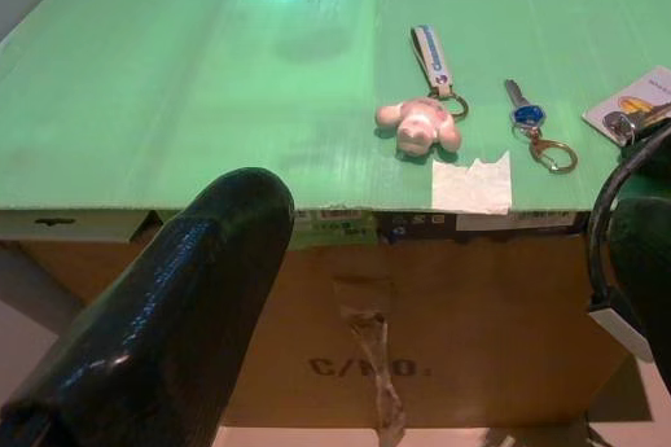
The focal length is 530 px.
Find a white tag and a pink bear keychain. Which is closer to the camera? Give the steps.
White tag: at (430, 56), depth ≈ 37.1 cm
Pink bear keychain: at (424, 122), depth ≈ 30.6 cm
Compare the depths: 30.6 < 37.1
Answer: pink bear keychain
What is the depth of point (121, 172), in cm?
31.7
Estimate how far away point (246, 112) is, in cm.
35.0
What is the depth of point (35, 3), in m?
0.45
